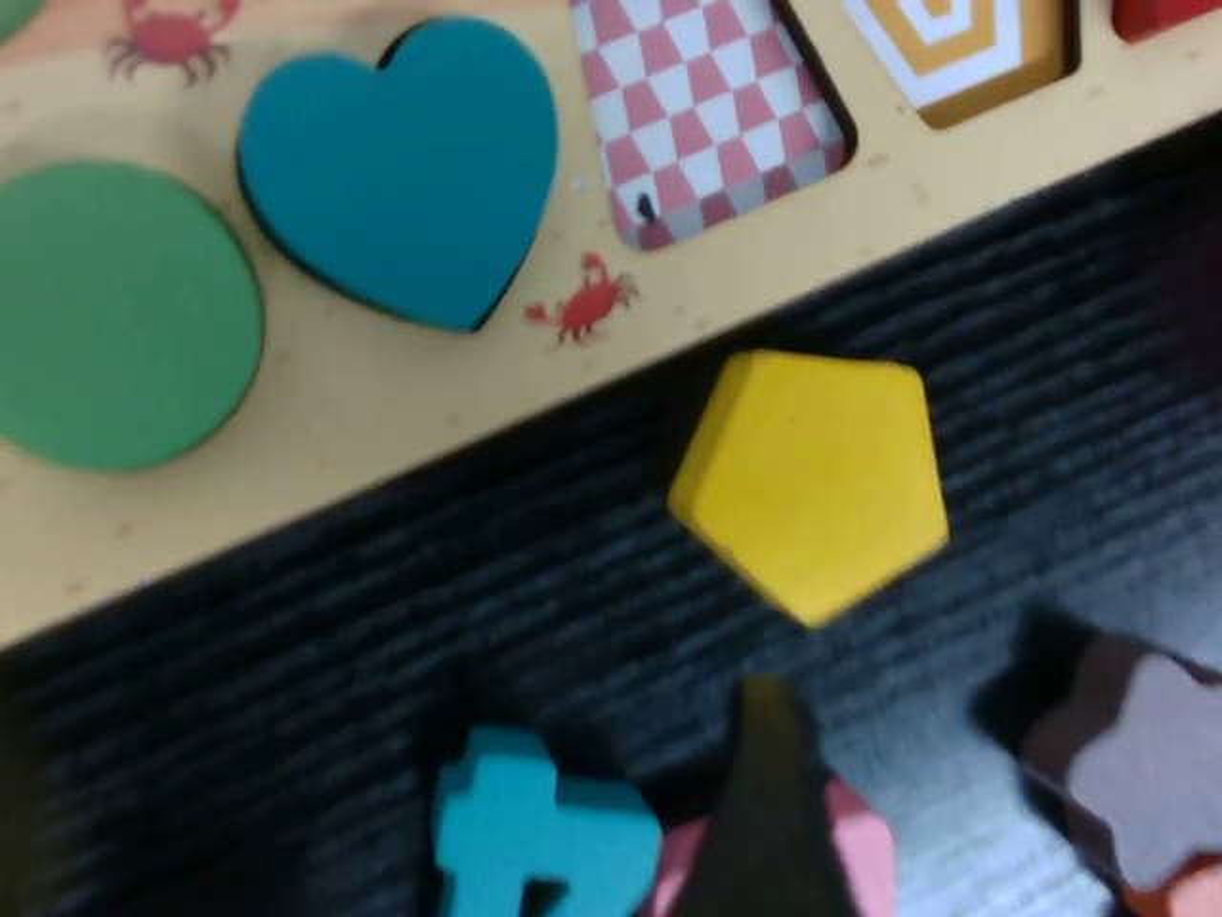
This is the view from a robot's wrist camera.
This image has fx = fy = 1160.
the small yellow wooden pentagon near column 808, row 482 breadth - 3.3 cm
